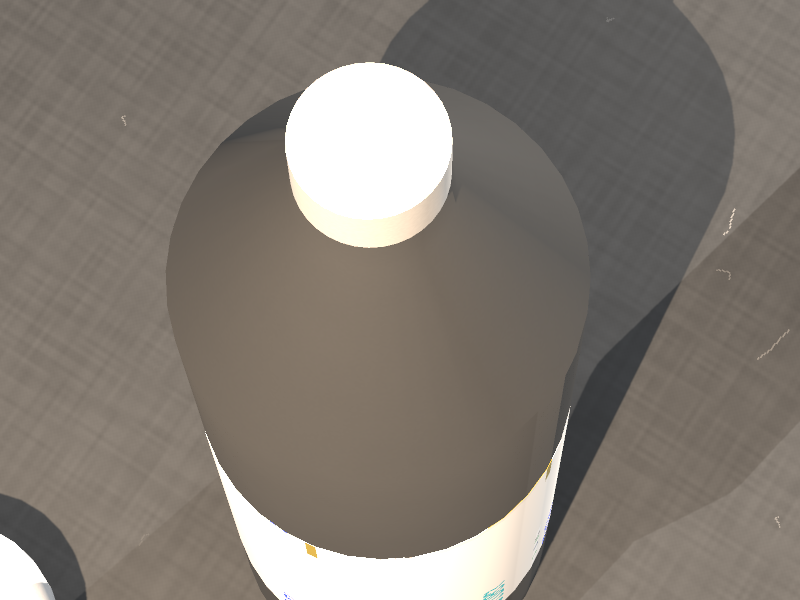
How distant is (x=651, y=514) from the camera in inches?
30.49

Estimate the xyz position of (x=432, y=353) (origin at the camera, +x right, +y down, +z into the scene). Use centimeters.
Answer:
(0.6, 1.0, 51.7)

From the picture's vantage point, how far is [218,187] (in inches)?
21.24

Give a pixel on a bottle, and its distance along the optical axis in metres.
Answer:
[382, 338], 0.511 metres

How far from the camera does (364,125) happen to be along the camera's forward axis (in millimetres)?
479

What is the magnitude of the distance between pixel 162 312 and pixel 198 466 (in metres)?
0.049

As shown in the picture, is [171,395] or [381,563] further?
[171,395]

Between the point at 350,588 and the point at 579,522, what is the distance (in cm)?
13.8

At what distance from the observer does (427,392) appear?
0.523 metres

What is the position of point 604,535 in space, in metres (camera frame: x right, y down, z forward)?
(0.059, 0.068, 0.773)

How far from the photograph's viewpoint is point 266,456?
54.6 centimetres

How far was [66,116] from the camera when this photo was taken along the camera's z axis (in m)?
0.813

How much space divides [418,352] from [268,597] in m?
0.252

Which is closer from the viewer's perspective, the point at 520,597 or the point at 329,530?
the point at 329,530

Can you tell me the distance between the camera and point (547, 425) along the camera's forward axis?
1.874 feet

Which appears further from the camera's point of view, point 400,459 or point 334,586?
point 334,586

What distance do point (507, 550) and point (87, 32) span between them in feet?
0.816

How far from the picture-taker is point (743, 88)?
0.813 metres
